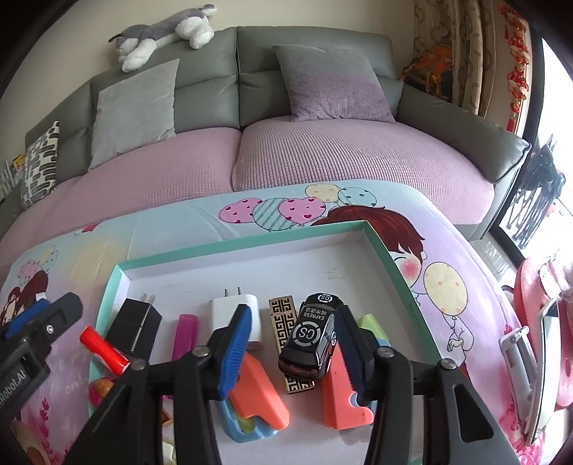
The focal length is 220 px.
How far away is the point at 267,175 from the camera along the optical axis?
0.41 meters

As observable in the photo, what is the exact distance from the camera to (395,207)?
29.0 cm

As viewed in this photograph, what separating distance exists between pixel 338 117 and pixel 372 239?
0.64 metres

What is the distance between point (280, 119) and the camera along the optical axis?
0.68 meters

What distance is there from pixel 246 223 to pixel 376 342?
228 mm

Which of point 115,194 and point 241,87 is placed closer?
point 115,194

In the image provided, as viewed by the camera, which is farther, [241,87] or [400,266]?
[241,87]

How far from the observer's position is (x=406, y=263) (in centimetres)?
21.5

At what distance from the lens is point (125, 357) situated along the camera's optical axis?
0.437 feet

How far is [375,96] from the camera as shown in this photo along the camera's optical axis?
63.5 cm

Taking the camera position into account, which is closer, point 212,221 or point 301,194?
point 212,221

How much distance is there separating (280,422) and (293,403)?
0.03 metres

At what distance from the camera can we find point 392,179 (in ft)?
1.31

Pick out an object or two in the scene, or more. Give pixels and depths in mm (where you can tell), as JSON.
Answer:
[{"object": "black charger", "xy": [134, 323], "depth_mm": 151}, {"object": "white charger", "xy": [232, 307]}, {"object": "teal-rimmed white tray", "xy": [244, 247], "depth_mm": 219}, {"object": "black toy car", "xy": [312, 340], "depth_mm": 128}, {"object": "patterned block", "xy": [287, 318], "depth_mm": 169}]

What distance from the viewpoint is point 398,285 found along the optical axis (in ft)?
0.60

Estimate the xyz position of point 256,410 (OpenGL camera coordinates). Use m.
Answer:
(-0.023, -0.104, -0.117)

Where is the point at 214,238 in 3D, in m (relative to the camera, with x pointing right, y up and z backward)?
(-0.093, 0.017, -0.258)

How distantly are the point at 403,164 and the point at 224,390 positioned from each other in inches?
20.59
